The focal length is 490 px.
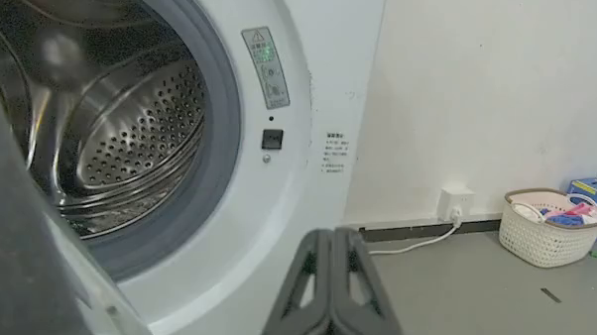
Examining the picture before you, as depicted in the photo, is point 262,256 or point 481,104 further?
point 481,104

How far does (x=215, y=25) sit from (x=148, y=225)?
220 mm

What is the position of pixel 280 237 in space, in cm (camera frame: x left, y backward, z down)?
(2.2, -54.1, 8.0)

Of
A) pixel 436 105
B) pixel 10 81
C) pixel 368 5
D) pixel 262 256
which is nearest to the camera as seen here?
pixel 368 5

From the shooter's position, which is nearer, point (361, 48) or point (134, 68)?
point (361, 48)

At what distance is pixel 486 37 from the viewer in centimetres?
118.1

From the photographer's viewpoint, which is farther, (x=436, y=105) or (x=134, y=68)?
(x=436, y=105)

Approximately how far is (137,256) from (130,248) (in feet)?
0.036

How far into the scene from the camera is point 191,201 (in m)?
0.511

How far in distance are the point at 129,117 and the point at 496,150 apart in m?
0.998

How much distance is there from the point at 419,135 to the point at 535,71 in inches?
14.69

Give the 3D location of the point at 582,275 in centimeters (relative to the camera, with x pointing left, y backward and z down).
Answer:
(-81.5, -130.0, 30.9)

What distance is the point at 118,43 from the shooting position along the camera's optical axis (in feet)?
2.552

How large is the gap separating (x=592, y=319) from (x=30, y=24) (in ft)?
4.234

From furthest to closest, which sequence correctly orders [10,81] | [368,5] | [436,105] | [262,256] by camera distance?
[436,105]
[10,81]
[262,256]
[368,5]

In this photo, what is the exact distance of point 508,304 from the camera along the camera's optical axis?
1.115 m

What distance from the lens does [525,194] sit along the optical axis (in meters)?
1.424

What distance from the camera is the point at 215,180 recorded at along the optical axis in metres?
0.511

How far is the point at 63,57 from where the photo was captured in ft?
2.487

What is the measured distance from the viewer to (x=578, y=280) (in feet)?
4.149

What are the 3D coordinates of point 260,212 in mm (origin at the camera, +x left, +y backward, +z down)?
(44, -541, 52)

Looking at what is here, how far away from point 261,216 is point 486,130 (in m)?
0.954

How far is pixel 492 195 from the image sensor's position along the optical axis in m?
1.415
